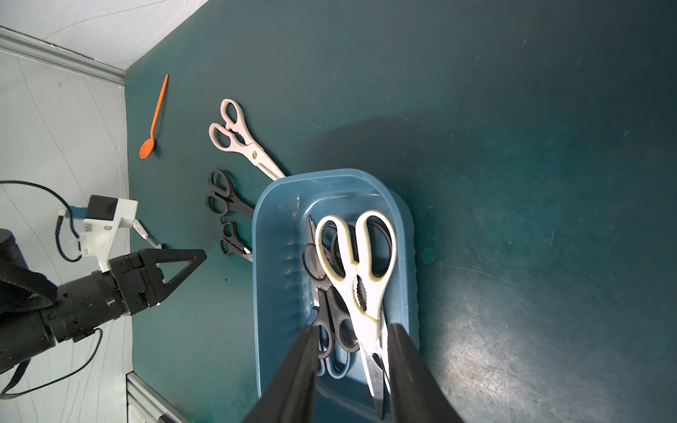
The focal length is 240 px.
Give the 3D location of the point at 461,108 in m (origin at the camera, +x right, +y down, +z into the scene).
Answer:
(0.106, -0.081, 0.209)

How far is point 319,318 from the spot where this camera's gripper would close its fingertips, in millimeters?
183

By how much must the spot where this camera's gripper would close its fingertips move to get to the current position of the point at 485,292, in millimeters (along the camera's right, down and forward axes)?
(121, 16, 105)

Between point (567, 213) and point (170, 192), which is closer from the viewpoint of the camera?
point (567, 213)

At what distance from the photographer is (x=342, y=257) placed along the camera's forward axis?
0.785ft

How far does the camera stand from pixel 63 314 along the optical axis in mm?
247

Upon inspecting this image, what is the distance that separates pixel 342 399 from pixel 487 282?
19.5cm

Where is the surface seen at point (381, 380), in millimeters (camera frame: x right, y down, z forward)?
(39, 159, 235)

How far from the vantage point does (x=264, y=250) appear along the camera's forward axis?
260 millimetres

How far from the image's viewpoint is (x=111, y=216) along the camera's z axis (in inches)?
11.68

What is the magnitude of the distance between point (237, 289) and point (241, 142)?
214 millimetres

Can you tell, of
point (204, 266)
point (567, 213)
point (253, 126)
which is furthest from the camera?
point (204, 266)

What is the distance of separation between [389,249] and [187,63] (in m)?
0.504

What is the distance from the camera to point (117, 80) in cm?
60.5

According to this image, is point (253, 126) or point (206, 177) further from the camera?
point (206, 177)

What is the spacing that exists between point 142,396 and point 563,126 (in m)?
0.879

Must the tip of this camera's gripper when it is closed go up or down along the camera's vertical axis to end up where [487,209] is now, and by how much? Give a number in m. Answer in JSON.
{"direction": "up", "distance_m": 0.050}

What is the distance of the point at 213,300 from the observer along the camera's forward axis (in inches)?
16.13

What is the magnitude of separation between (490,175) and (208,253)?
43.0 centimetres

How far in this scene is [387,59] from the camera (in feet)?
0.801

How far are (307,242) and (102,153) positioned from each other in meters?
0.651

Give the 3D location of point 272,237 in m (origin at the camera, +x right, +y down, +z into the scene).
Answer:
(-0.078, 0.031, 0.267)

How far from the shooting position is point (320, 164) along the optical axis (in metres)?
0.288

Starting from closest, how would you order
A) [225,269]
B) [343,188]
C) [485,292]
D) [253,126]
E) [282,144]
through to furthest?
1. [485,292]
2. [343,188]
3. [282,144]
4. [253,126]
5. [225,269]

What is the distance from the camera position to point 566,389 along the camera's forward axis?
0.173m

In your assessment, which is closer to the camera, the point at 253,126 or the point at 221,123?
the point at 253,126

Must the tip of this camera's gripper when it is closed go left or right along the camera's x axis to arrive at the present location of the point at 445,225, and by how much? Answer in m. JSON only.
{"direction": "right", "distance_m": 0.094}
